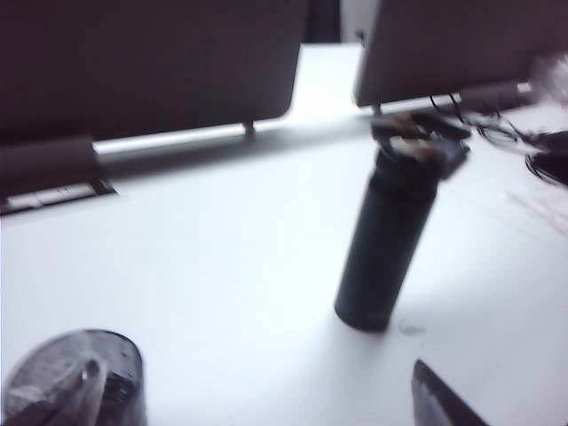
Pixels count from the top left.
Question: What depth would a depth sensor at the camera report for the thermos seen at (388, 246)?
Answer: around 38.2 centimeters

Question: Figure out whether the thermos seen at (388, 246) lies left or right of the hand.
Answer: right

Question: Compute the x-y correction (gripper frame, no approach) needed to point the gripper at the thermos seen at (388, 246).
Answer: right 9.8 centimeters, then down 13.2 centimeters

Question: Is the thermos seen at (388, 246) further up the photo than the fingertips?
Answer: yes

